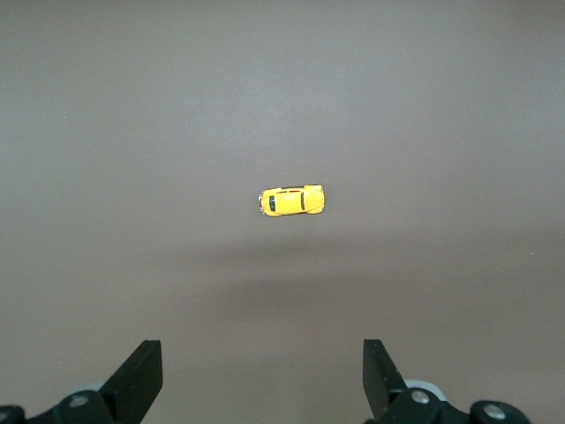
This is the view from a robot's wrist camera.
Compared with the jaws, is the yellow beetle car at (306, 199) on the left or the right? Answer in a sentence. To bring the tool in line with the yellow beetle car at (306, 199), nudge it right.
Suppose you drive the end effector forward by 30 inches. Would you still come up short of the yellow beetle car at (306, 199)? no
